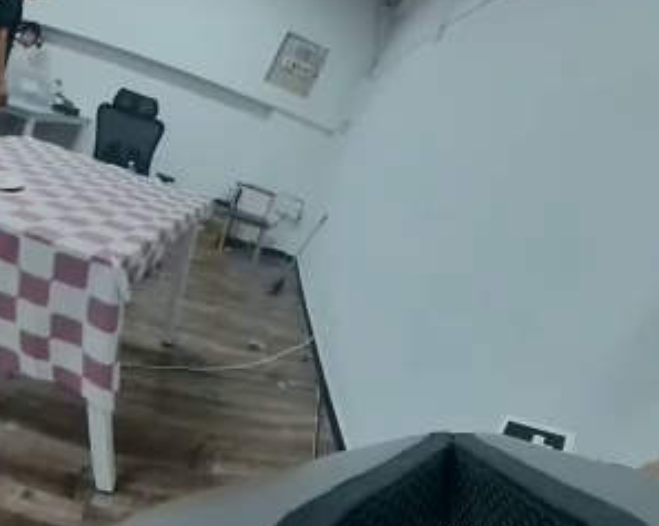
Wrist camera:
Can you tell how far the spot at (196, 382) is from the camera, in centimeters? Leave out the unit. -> 153.1
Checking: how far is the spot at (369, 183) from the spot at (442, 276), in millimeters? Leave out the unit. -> 1128
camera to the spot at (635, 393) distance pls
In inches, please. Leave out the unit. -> 13.7
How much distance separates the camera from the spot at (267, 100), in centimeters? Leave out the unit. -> 330.9
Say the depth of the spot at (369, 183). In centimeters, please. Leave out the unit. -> 198.2
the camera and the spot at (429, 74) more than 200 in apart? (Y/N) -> N.
